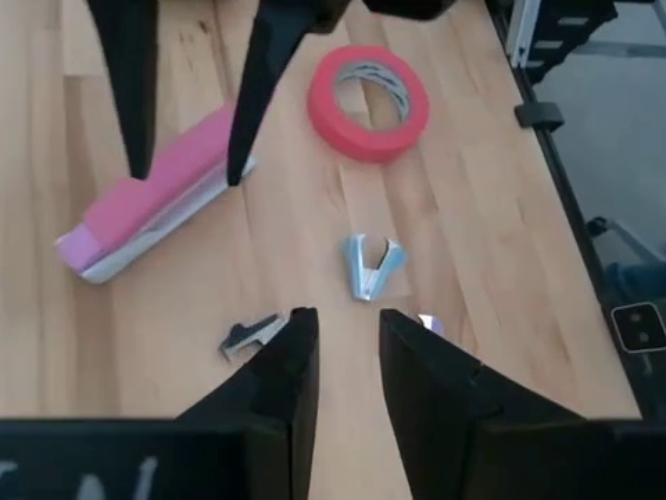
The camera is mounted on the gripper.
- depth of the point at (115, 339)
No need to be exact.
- Roughly 32 cm.
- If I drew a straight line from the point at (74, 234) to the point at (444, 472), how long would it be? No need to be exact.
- Roughly 30 cm.
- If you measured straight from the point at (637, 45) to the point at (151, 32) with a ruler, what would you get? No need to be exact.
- Roughly 256 cm.
